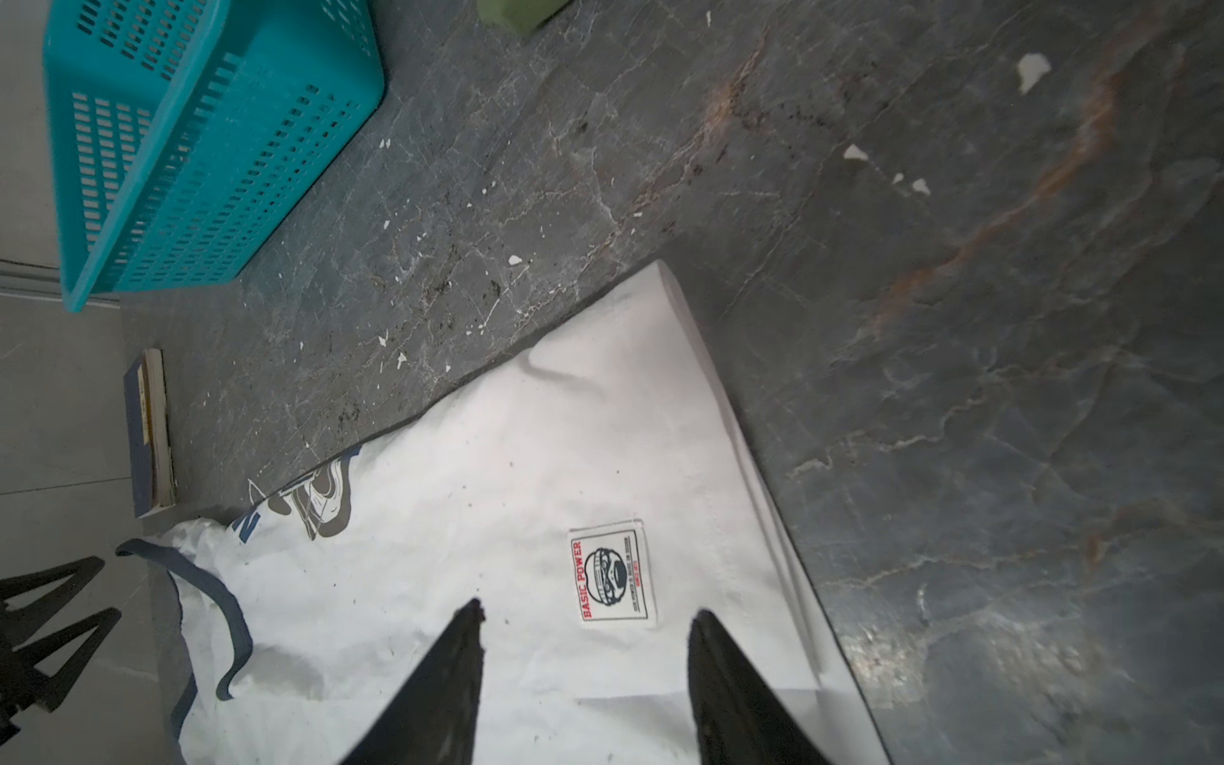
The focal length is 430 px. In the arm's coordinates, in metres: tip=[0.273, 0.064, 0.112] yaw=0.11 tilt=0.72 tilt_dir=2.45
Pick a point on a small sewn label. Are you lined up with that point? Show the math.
Small sewn label: pixel (612, 572)
Going straight down, the gripper lands at: (715, 522)
Gap right in the image ≈ -0.047 m
Gap up in the image ≈ -0.028 m
Image right, in the arm's axes = (cos(yaw), sin(yaw)) = (cos(0.11), sin(0.11)) = (0.994, 0.110)
Image up, in the arm's axes = (-sin(yaw), cos(yaw)) = (-0.110, 0.994)
Move = gap right * image right + gap up * image up = -0.047 * (0.994, 0.110) + (-0.028) * (-0.110, 0.994) = (-0.044, -0.033) m
New position = tip + move = (0.273, 0.064) + (-0.044, -0.033) = (0.229, 0.031) m
Distance to move = sqrt((-0.044)^2 + (-0.033)^2) = 0.055 m
Lined up (within 0.02 m)? 0.055 >= 0.02, so no
